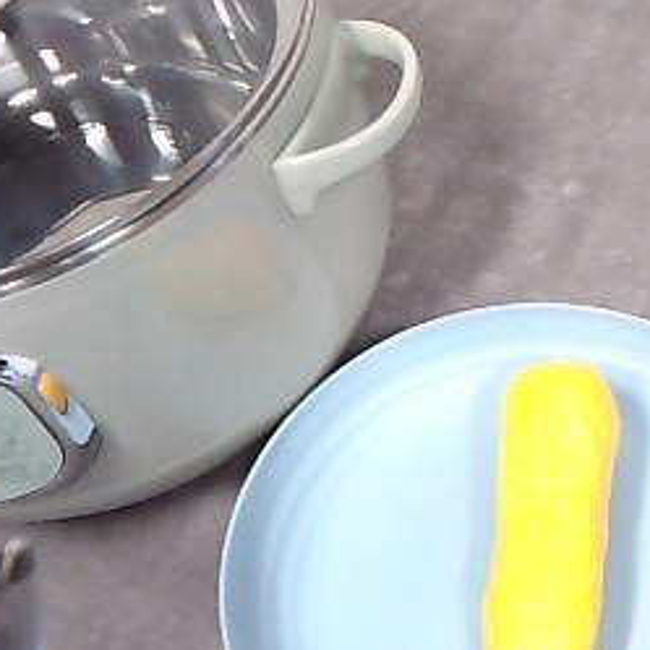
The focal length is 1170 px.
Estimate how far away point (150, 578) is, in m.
0.423
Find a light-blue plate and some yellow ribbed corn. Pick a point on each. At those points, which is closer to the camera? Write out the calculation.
Light-blue plate: at (361, 523), depth: about 41.8 cm
Yellow ribbed corn: at (541, 606), depth: about 35.7 cm
Comparison: 35.7 < 41.8
Answer: yellow ribbed corn
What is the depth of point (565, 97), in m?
0.545
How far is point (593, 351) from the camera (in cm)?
43.7
